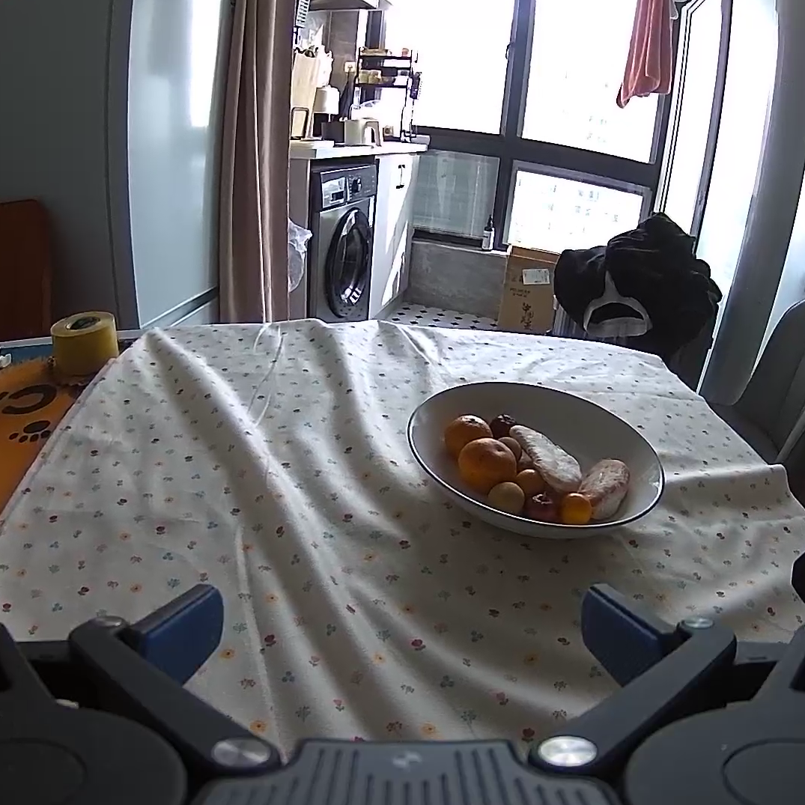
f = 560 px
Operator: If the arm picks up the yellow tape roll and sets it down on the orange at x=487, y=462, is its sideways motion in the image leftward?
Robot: no
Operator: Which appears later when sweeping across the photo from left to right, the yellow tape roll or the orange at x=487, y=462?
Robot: the orange
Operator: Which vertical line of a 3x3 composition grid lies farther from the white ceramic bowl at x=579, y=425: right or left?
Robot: left
